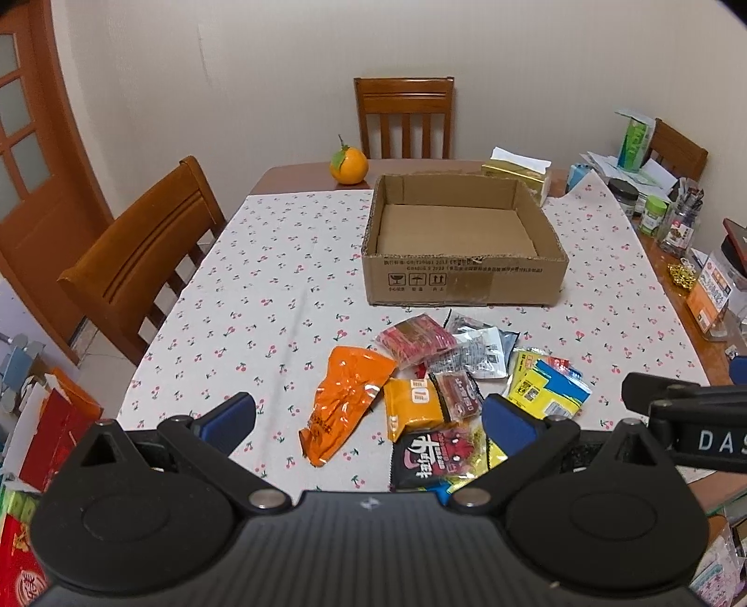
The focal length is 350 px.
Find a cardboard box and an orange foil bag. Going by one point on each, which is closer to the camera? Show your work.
Cardboard box: pixel (447, 239), depth ~ 51.8 cm
Orange foil bag: pixel (356, 371), depth ~ 35.4 cm
Compare the depths: 35.4 < 51.8
Closer: orange foil bag
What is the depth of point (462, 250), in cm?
49.7
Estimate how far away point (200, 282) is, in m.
0.507
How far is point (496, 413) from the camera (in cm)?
12.2
